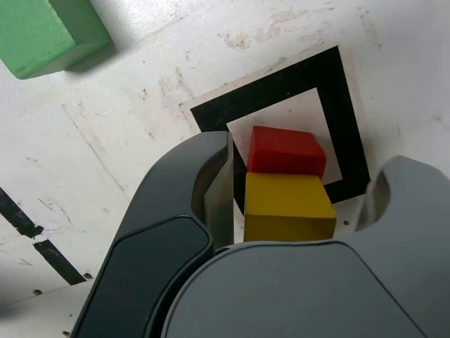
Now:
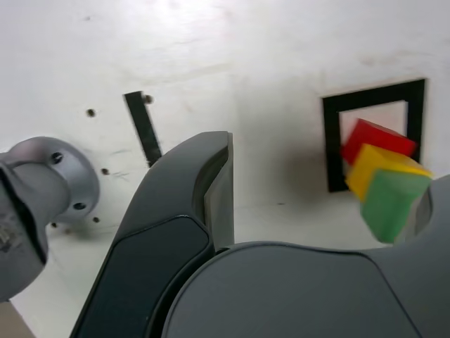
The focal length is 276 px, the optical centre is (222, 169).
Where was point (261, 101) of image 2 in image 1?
[111, 130]
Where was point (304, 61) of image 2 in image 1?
[145, 63]
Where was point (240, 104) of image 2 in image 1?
[87, 140]
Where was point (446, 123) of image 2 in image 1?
[387, 107]
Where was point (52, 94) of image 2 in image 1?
out of view
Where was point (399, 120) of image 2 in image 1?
[316, 117]
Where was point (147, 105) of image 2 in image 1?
out of view
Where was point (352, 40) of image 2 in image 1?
[201, 15]
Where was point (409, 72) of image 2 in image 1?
[306, 43]
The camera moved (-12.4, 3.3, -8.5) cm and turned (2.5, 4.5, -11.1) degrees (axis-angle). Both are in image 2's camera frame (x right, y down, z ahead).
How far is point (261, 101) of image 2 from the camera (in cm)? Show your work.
In image 1: (111, 130)
Lens distortion: small
With the camera's turn undone = (111, 130) rotated by (-2.5, -4.5, 11.1) degrees = (95, 118)
Disparity in x = 95 - 261 = -166 px
Pixels from centre = 95 - 222 = -127 px
Depth = (focal length * move right - pixels from centre * move ahead) / disparity = (276 * (-12.4) - (-127) * (-8.5)) / (-166) = (-3422.4 - 1079.5) / (-166) = -4501.9 / (-166) = 27.1 cm
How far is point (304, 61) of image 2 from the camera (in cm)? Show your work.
In image 1: (145, 63)
Lens distortion: small
With the camera's turn undone = (145, 63) rotated by (-2.5, -4.5, 11.1) degrees = (144, 59)
Disparity in x = 144 - 304 = -160 px
Pixels from centre = 144 - 222 = -78 px
Depth = (focal length * move right - pixels from centre * move ahead) / disparity = (276 * (-12.4) - (-78) * (-8.5)) / (-160) = (-3422.4 - 663) / (-160) = -4085.4 / (-160) = 25.5 cm
